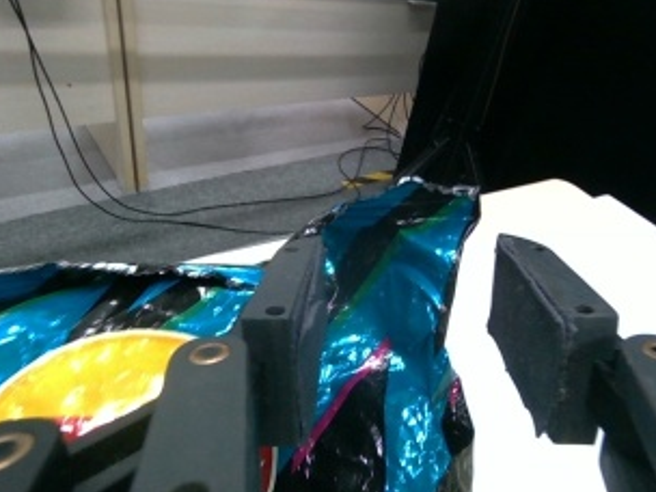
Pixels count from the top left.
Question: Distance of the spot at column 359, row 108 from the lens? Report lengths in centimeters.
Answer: approximately 215.6 cm

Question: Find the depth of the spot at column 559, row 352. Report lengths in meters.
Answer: approximately 0.070 m

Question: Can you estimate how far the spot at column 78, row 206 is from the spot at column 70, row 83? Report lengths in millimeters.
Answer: approximately 367 mm

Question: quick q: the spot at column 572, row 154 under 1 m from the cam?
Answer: no

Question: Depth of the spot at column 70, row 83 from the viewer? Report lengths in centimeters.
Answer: approximately 117.8 cm

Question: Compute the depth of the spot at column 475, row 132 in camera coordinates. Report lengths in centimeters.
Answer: approximately 149.3 cm

